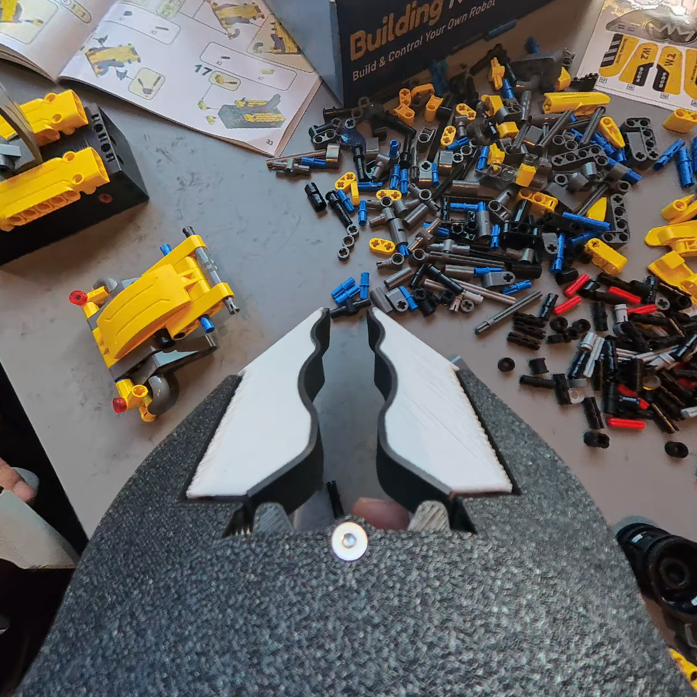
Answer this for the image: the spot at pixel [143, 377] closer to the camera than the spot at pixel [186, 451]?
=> no
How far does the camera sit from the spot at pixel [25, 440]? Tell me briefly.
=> 0.248 m from the camera.
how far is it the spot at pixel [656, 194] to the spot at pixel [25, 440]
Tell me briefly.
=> Just about 0.475 m.
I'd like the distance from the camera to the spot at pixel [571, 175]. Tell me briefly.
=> 0.182 m.
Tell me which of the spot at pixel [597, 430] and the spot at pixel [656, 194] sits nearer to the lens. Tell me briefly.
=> Closer: the spot at pixel [597, 430]
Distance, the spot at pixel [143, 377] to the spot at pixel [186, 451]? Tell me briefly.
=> About 0.116 m, straight-line.
